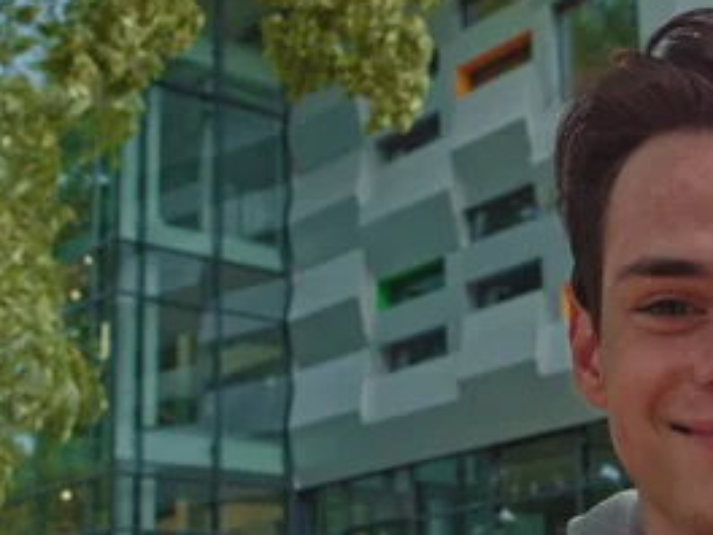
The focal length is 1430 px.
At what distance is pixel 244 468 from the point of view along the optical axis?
21.7 metres

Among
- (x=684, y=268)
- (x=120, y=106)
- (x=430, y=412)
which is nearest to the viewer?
(x=684, y=268)

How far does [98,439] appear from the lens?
67.5 ft

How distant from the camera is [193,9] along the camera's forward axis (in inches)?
367

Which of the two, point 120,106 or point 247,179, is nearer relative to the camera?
point 120,106

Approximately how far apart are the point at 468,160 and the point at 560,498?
4827 mm

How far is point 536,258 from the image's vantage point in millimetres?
18503

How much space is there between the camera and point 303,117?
22.6 m

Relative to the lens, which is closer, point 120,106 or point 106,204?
point 120,106

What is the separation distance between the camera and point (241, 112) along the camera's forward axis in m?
22.7

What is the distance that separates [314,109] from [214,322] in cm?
364

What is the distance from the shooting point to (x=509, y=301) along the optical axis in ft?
61.2

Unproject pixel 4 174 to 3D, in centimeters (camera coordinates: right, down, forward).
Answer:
(-235, -62, 1002)

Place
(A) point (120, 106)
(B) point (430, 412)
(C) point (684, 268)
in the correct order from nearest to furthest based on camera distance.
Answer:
(C) point (684, 268)
(A) point (120, 106)
(B) point (430, 412)

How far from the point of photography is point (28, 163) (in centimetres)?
1036

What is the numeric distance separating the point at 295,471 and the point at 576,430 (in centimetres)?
552

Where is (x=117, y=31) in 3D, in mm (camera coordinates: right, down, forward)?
(-1388, -1384, 8711)

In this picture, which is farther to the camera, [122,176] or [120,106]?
[122,176]

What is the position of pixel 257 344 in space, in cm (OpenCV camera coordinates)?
(-148, 118, 2208)

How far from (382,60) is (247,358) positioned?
1273cm

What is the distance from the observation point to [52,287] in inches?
412

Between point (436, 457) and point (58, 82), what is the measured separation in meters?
12.1

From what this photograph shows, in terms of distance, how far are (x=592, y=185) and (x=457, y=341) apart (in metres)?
18.1
